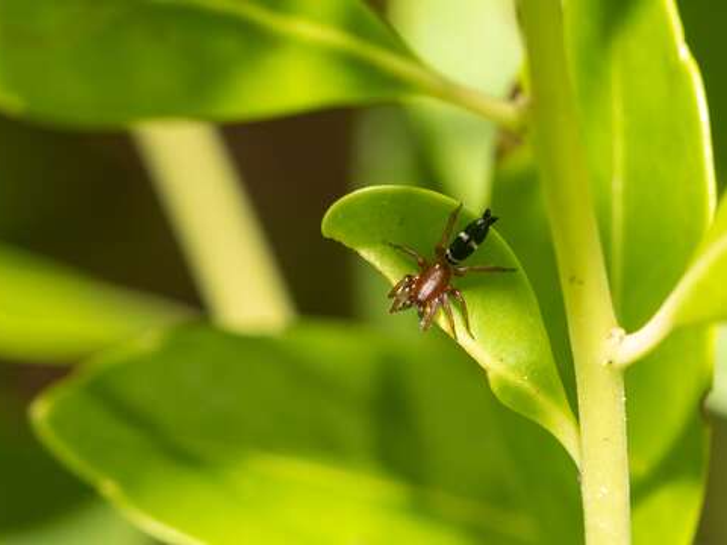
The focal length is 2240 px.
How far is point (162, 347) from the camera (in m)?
0.135
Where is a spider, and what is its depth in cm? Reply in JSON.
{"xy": [443, 273], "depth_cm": 10.7}
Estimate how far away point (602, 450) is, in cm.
9.9
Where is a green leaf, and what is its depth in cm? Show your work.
Location: (486, 295)
Edge pixels: (362, 189), (574, 456)
Size in pixels = √((574 − 362)² + (456 − 189)²) = 341 px
Real size ≈ 1.5 cm
Depth = focal length × real size ÷ size in pixels = 2240 × 1.5 ÷ 341 = 9.9 cm
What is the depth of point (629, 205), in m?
0.110
